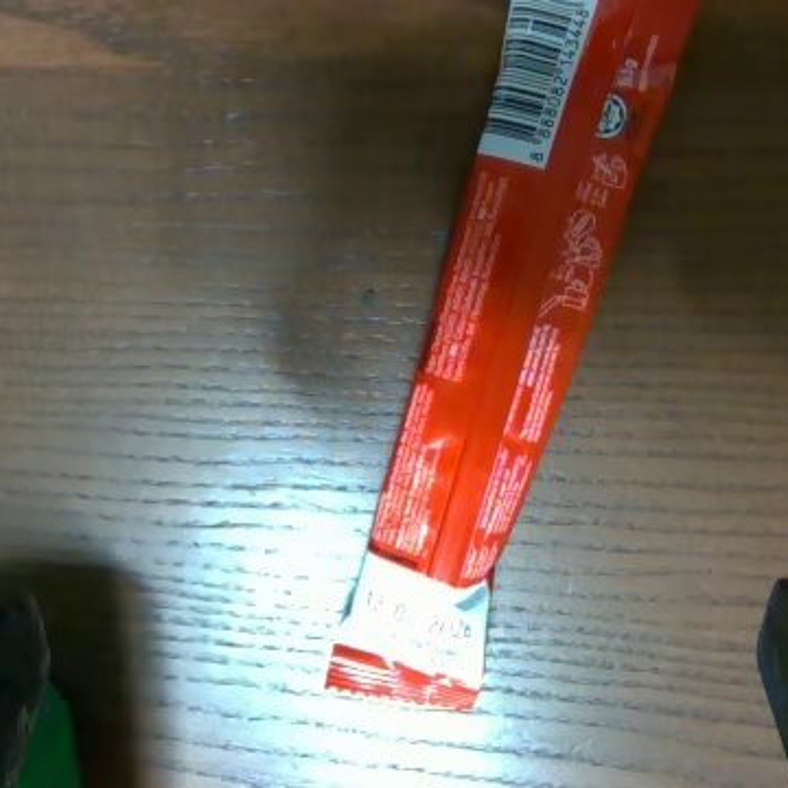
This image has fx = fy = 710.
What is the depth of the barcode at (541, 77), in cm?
13.2
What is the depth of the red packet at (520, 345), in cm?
13.8
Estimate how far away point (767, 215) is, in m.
0.139
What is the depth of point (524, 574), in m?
0.158
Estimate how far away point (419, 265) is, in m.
0.147
